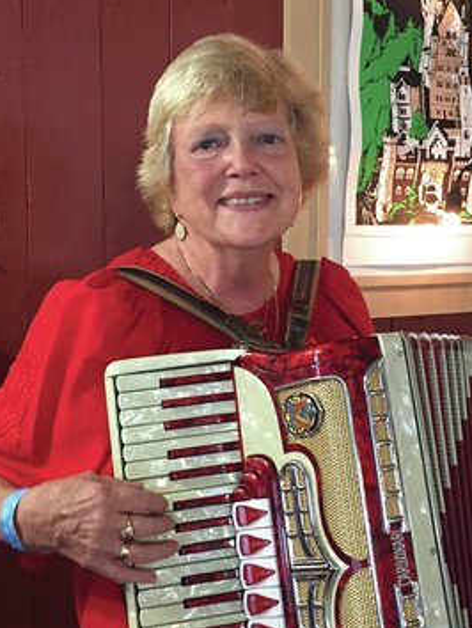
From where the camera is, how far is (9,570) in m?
1.55

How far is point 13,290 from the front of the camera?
152 cm

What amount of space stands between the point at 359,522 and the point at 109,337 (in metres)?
0.43

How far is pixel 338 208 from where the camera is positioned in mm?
1852

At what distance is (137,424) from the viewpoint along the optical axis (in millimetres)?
913

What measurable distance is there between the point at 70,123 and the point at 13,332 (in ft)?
1.29

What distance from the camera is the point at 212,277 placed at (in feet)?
4.14

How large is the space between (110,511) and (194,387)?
0.16m

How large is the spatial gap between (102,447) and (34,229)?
571 millimetres

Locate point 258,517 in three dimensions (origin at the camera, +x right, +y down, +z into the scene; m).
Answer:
(0.02, 0.22, 0.90)

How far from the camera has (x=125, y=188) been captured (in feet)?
5.23

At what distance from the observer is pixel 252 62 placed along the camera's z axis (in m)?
1.20

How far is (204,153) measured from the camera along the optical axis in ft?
3.91

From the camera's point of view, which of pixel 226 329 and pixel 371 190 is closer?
pixel 226 329

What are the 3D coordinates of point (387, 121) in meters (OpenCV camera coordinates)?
(0.35, -0.44, 1.88)

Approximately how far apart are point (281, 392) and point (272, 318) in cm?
39

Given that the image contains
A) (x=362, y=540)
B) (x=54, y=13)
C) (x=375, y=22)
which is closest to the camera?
(x=362, y=540)

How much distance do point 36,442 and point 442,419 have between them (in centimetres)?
52

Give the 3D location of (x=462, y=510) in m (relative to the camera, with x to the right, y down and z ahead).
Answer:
(0.26, 0.23, 0.94)

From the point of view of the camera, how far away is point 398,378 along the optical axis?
916 mm

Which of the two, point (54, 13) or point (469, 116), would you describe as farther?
point (469, 116)

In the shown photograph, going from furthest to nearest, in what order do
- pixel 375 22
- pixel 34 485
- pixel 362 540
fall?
pixel 375 22 → pixel 34 485 → pixel 362 540
